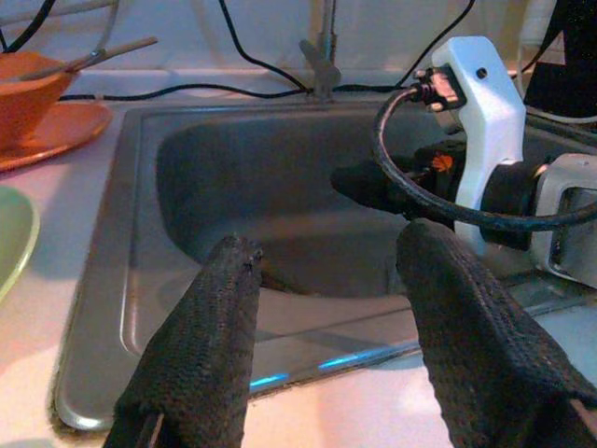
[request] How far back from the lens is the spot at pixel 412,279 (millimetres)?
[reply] 96 mm
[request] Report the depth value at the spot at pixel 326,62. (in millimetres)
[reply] 471 mm
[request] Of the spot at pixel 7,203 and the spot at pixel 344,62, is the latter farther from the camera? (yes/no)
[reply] Yes
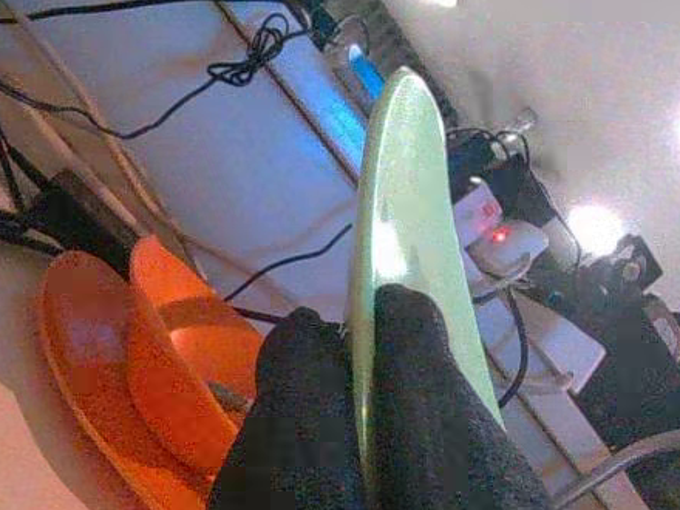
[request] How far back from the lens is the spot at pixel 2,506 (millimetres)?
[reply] 217 mm
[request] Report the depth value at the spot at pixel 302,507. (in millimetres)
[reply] 58 mm
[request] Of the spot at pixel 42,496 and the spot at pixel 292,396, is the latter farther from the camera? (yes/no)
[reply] No
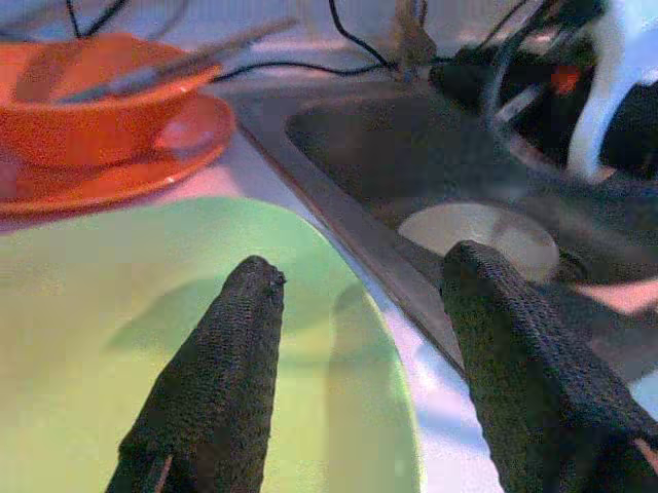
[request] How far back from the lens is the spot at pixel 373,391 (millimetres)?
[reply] 142 mm
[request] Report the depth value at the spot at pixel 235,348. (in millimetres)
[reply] 69 mm
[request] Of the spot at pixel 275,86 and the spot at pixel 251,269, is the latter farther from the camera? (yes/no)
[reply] No
